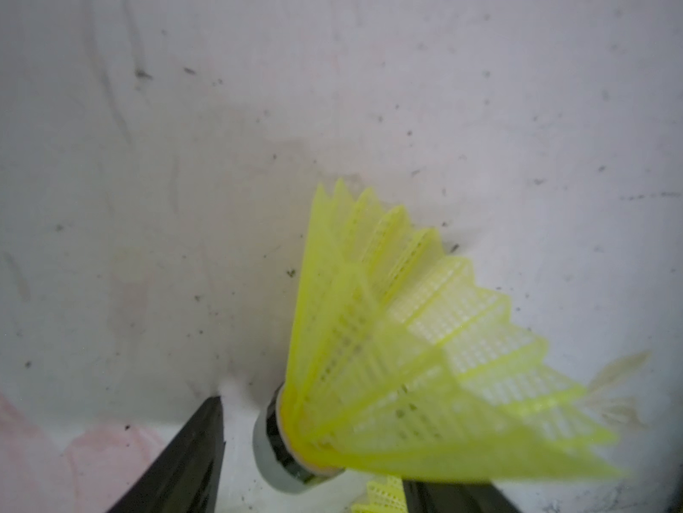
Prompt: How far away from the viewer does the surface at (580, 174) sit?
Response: 9.5 centimetres

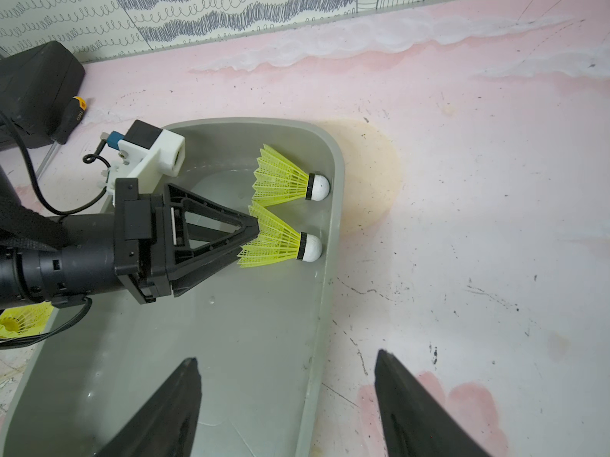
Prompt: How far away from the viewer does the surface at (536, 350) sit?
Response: 21.5 centimetres

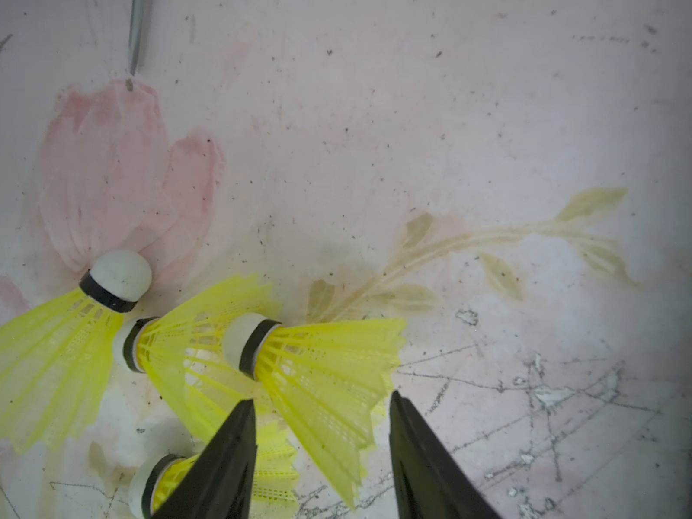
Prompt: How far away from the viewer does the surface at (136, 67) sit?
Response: 14.4 centimetres

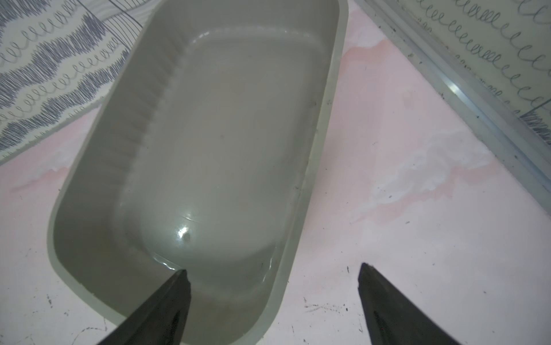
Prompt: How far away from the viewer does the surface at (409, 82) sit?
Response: 21.8 centimetres

